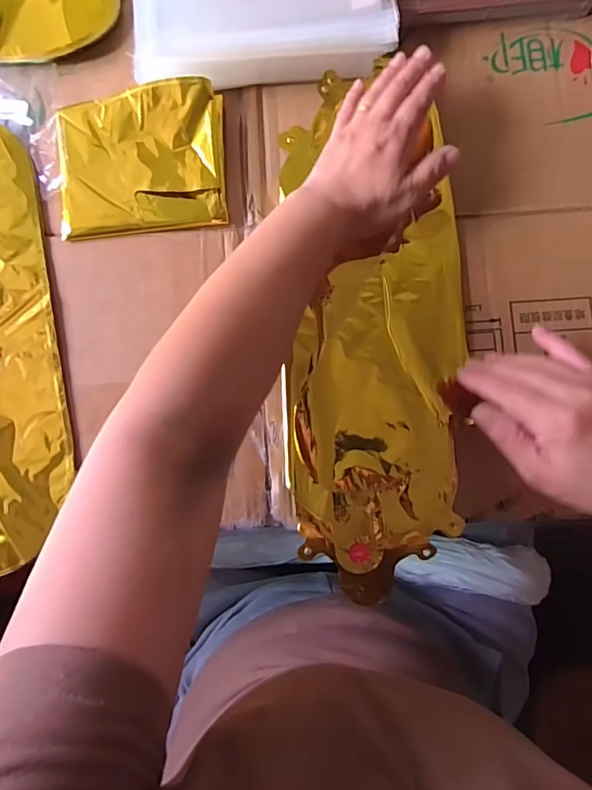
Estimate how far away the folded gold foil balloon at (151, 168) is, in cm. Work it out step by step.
Endpoints: (58, 158), (223, 158)
Physical size: about 13.9 cm
Apparent size = 223 - 58 = 165 px
Focal length: about 490 px
Depth = focal length * physical size / apparent size = 490 * 13.9 / 165 = 41.3 cm
